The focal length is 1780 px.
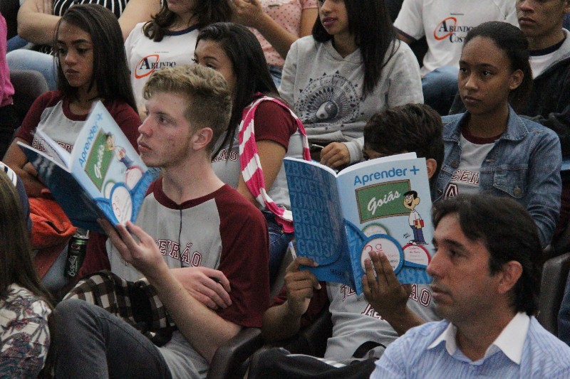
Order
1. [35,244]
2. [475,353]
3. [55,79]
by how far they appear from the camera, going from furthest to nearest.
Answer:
[55,79], [35,244], [475,353]

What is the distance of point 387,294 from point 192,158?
960 mm

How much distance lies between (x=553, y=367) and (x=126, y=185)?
5.55 ft

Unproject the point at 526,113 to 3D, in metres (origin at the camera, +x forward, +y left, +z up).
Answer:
(7.77, -1.06, 0.33)

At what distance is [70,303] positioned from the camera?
15.6 feet

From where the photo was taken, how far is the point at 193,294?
5.16 metres

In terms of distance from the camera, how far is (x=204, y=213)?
17.8ft

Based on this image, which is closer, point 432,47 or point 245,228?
point 245,228

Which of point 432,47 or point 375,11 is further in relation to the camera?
point 432,47

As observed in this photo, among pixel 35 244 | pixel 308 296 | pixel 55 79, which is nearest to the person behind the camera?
pixel 308 296

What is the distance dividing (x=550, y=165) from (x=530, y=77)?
1.91 feet

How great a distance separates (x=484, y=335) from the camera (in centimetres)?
410

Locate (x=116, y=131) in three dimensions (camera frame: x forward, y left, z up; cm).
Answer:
(516, 49, 17)

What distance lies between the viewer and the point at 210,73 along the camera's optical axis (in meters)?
5.71

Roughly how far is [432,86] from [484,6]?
557mm

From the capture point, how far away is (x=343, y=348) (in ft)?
17.9

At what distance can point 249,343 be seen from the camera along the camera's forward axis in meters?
5.19

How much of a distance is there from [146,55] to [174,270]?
3655mm

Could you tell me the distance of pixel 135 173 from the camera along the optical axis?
5.20 m

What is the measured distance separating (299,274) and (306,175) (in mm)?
453

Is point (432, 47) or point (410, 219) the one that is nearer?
point (410, 219)

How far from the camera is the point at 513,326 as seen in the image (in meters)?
4.04

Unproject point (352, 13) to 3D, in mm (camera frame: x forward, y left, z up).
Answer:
(7816, -296, 777)
